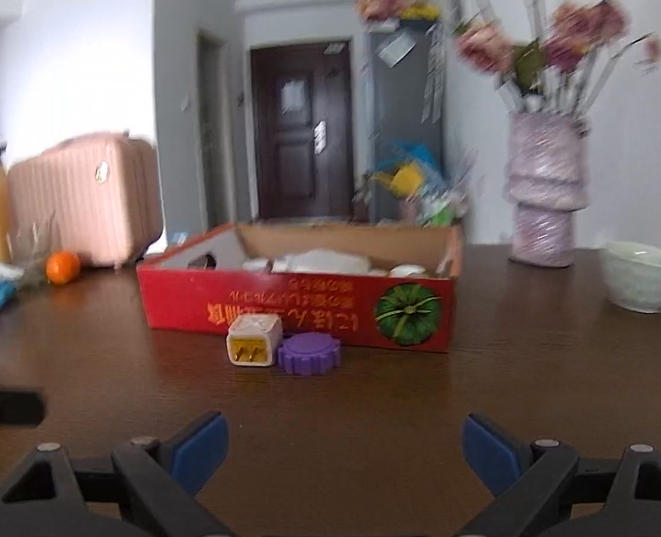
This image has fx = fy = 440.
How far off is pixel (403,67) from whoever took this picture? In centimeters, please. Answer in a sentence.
The distance between the lens and pixel (403,67) is 286.2 cm.
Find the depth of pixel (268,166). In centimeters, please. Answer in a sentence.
The camera is separated from pixel (268,166) by 483.2 cm.
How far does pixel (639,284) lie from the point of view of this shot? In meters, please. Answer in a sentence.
The distance from the camera to pixel (639,284) is 0.413 m.
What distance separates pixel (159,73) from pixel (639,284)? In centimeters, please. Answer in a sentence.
A straight line from pixel (159,73) to pixel (639,284) would be 310.0 cm long.
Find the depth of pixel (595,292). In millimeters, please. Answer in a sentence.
Pixel (595,292) has a depth from the camera of 501 mm.
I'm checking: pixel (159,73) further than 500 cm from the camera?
no
